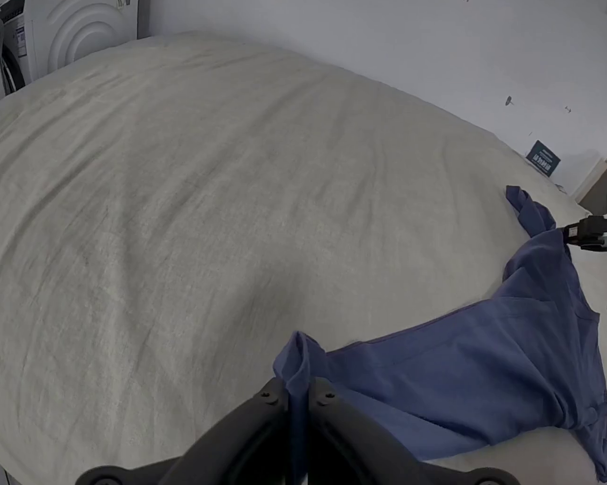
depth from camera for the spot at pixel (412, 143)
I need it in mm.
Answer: 443 mm.
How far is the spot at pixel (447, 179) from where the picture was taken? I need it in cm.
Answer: I'd estimate 38.9 cm.
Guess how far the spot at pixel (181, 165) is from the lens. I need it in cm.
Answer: Looks like 26.1 cm.
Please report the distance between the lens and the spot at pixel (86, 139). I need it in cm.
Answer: Looks like 25.9 cm.
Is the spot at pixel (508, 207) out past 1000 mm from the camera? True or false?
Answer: False
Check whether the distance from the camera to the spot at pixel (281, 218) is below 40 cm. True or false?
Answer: True
